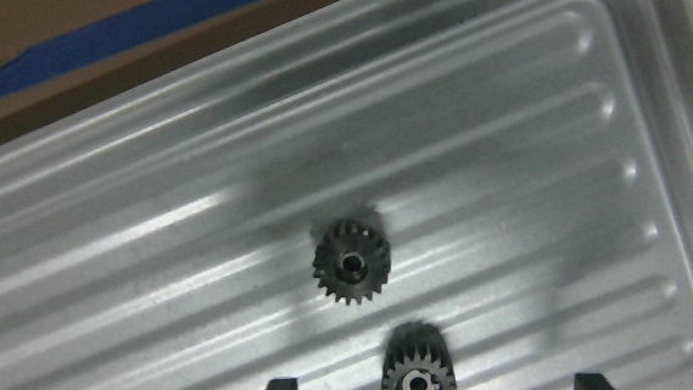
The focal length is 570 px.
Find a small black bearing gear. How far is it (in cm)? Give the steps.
Pixel: (353, 252)
Endpoints: (319, 243), (385, 283)
Size in pixels = √((385 − 319)² + (283 − 243)²) = 77 px
Physical size ≈ 2.1 cm
Depth = focal length × physical size / size in pixels = 570 × 2.1 / 77 = 15.5 cm
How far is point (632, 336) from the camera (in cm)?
16.9
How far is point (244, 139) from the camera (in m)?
0.158
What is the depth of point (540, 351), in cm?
16.9
